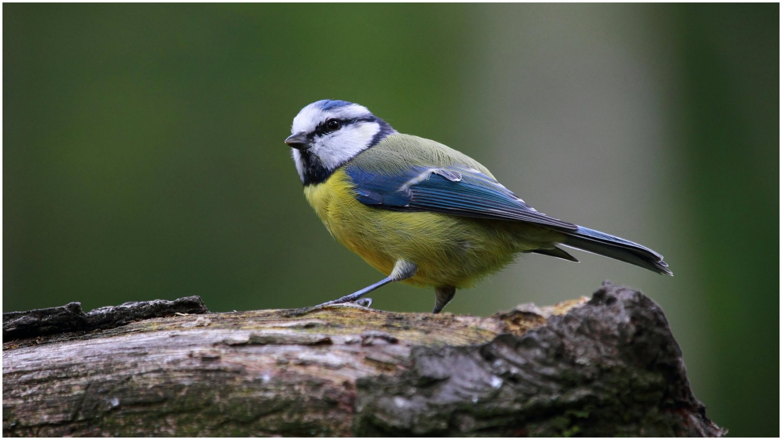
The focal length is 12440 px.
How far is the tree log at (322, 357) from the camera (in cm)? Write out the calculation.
Opposite edges: (4, 357), (685, 361)
Actual size ≈ 17.6 cm
Size in the image = √((685 - 4)² + (361 - 357)²) = 681 px
Distance from the camera = focal length × actual size / size in the image = 12440 × 17.6 / 681 = 321.5 cm
